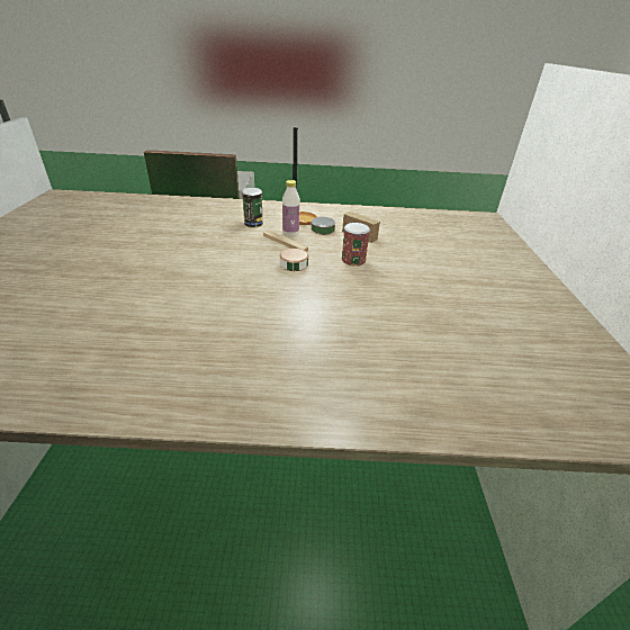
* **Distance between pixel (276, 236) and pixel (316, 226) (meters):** 0.147
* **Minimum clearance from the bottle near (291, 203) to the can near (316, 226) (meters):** 0.045
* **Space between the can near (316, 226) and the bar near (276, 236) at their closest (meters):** 0.114
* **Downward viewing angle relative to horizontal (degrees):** 36
